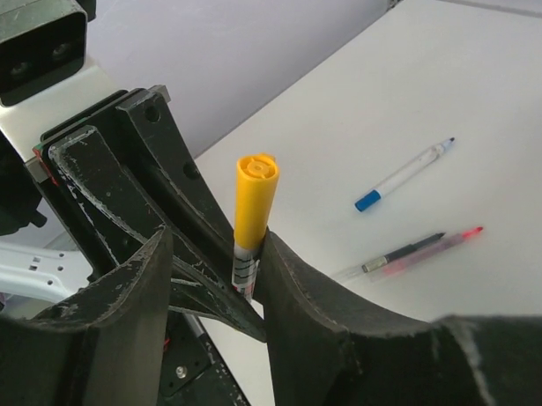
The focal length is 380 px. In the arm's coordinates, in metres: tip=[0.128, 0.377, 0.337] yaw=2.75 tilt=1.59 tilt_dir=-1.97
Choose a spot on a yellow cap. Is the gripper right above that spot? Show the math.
Yellow cap: pixel (256, 166)
Going straight down, the gripper lands at: (231, 257)
Offset right in the image ~ 0.030 m
Offset up in the image ~ -0.004 m
Image right, in the arm's axes = (cos(yaw), sin(yaw)) = (cos(2.75), sin(2.75)) = (-0.924, 0.382)
Image up, in the arm's axes = (-sin(yaw), cos(yaw)) = (-0.382, -0.924)
Move = offset right * image right + offset up * image up = 0.030 * (-0.924, 0.382) + (-0.004) * (-0.382, -0.924) = (-0.026, 0.015) m
Goal = tip + move = (0.128, 0.377) + (-0.026, 0.015) = (0.102, 0.392) m
Distance to move = sqrt((-0.026)**2 + 0.015**2) = 0.030 m
Lined up (within 0.02 m)? 0.030 >= 0.02, so no
